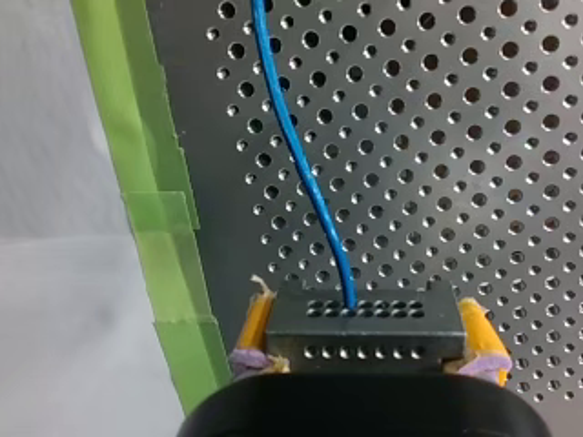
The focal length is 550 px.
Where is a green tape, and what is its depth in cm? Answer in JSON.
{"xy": [113, 30], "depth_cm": 28.3}
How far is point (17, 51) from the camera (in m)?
0.294
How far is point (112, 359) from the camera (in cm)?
37.6
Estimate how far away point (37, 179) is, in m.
0.324
